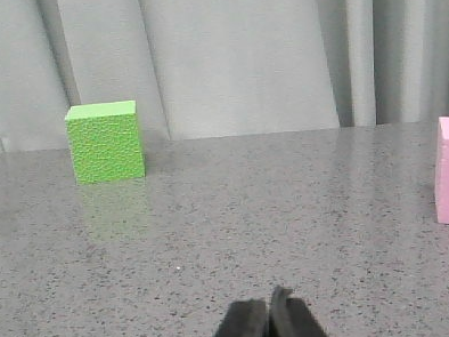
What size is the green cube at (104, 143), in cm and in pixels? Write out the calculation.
Actual size: about 7.1 cm
Endpoints: (99, 104), (110, 181)
Apparent size = sqrt((110 - 99)^2 + (181 - 104)^2) = 78 px
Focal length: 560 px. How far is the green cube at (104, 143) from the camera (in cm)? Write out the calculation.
Distance = focal length * actual size / apparent size = 560 * 7.1 / 78 = 51.0 cm
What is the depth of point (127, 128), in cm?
49.7
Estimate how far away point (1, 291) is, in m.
0.332
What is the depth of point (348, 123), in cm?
65.1
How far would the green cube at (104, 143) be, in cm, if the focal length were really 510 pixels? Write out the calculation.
Distance = focal length * actual size / apparent size = 510 * 7.1 / 78 = 46.4 cm
